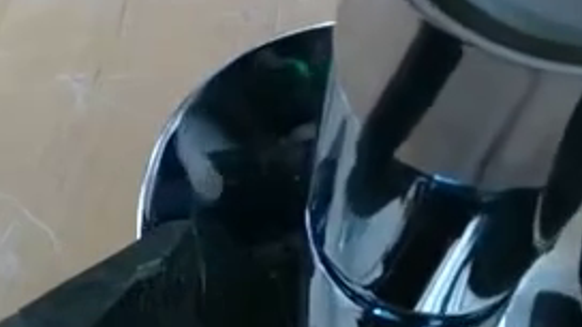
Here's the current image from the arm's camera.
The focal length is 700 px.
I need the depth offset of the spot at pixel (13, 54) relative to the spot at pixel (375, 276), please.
0.070 m
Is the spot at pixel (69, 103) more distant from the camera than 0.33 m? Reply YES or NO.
NO
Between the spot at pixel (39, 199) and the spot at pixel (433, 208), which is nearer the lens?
the spot at pixel (433, 208)
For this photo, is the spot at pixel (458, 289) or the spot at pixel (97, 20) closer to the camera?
the spot at pixel (458, 289)
